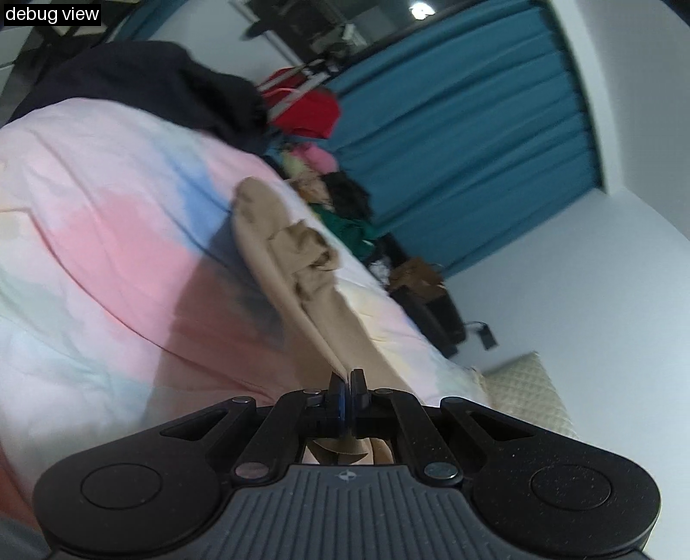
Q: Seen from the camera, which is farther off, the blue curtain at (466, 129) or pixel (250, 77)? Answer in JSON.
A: {"answer": "blue curtain at (466, 129)"}
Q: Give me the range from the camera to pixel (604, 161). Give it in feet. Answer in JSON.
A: {"answer_ft": 5.5}
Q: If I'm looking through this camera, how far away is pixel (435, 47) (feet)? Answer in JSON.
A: {"answer_ft": 4.2}
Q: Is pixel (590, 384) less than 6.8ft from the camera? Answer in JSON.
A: {"answer": true}
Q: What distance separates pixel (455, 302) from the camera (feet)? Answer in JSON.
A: {"answer_ft": 7.7}
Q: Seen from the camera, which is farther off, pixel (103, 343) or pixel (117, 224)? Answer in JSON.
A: {"answer": "pixel (117, 224)"}
